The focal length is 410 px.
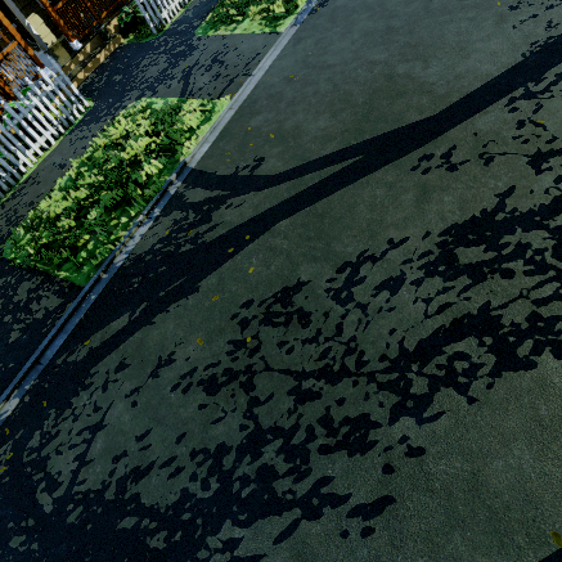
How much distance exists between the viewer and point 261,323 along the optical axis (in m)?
4.92

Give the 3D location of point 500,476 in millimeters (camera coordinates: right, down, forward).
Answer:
(1783, 1589, 3177)

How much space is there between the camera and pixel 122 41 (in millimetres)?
12042

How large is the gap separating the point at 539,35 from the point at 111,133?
7.94 m

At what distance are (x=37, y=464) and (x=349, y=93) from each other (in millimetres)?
7026

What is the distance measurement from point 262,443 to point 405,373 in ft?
5.19

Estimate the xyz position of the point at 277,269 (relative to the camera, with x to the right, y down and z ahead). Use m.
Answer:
(-0.04, -0.13, 5.33)

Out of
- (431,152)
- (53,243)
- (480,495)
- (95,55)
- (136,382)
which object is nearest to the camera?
(480,495)

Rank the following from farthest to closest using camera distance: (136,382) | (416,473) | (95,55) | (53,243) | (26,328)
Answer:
(95,55) → (53,243) → (26,328) → (136,382) → (416,473)

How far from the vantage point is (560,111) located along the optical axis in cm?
518

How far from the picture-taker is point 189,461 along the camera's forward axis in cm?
422

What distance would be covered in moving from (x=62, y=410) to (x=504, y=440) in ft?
16.6

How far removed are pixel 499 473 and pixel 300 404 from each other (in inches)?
73.5

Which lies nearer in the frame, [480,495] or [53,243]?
[480,495]

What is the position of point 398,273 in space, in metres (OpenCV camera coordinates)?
(1.34, -0.07, 4.65)

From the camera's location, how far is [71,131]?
32.5ft

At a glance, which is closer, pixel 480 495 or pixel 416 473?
pixel 480 495

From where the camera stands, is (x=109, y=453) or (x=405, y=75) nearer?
(x=109, y=453)

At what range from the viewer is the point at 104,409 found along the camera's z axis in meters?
5.02

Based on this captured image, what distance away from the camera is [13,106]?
33.6 ft

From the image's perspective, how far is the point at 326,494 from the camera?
356 cm

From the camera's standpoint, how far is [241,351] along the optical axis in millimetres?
4787

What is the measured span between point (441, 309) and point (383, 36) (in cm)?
585
